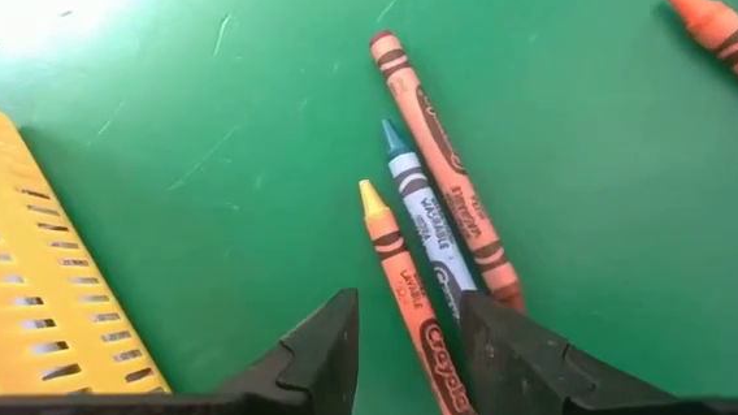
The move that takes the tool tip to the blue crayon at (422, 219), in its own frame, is 0.3 cm right, 2.0 cm up and 1.2 cm forward.
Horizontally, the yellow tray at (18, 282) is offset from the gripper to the left.
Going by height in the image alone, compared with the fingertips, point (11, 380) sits lower.
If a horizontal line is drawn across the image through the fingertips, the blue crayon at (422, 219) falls above it.
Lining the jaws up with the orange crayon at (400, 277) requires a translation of 0.2 cm left and 0.4 cm up.
